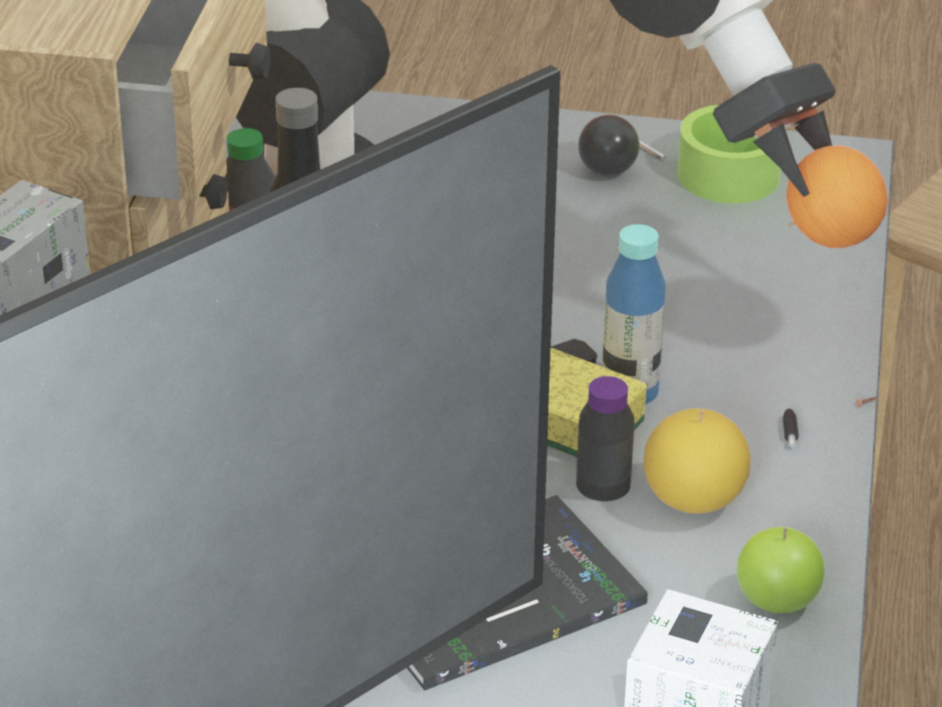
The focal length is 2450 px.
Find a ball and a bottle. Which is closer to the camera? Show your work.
Ball: pixel (608, 145), depth ≈ 222.4 cm
Bottle: pixel (635, 309), depth ≈ 192.4 cm
Comparison: 192.4 < 222.4
Answer: bottle
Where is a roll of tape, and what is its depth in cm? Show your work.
Pixel: (722, 163)
Edges: (680, 130), (764, 196)
Apparent size = √((764 − 680)² + (196 − 130)²) = 107 px
Real size ≈ 9.7 cm
Depth = focal length × real size ÷ apparent size = 2450 × 9.7 ÷ 107 = 222.1 cm
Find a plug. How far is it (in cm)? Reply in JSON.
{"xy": [790, 426], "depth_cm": 194.2}
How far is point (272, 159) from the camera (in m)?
2.183
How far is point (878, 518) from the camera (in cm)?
323.0
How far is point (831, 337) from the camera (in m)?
2.060
